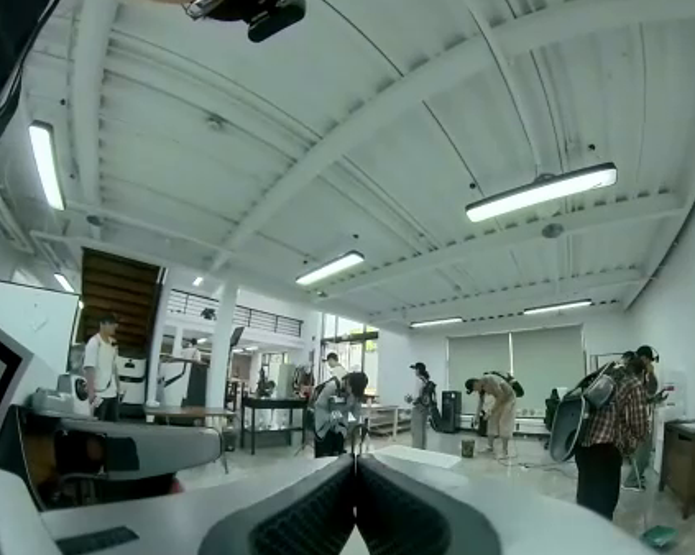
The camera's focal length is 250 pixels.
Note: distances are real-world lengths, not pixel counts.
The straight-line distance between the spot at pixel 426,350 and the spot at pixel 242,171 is 454 cm.
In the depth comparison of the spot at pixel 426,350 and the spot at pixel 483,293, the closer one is the spot at pixel 483,293.
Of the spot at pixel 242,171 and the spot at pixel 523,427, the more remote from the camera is the spot at pixel 523,427.
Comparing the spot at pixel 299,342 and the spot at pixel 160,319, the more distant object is the spot at pixel 299,342.
